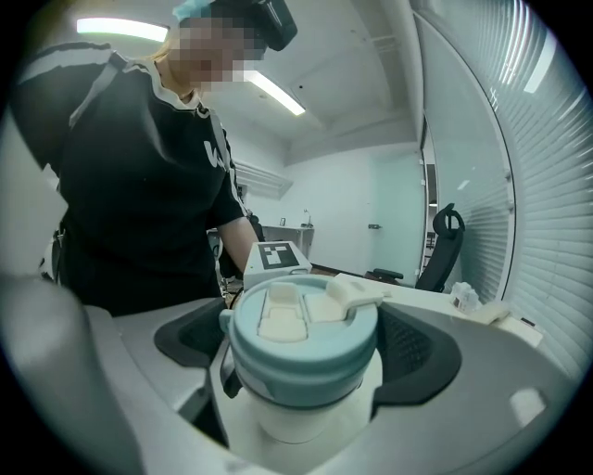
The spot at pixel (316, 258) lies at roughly 3.14 m from the camera.
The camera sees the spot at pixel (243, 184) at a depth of 3.06 m.
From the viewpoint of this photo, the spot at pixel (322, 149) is 2.86 m away.
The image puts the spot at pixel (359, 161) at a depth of 2.33 m.
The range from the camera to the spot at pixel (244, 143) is 2.79 m.
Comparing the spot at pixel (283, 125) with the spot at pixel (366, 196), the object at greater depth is the spot at pixel (283, 125).
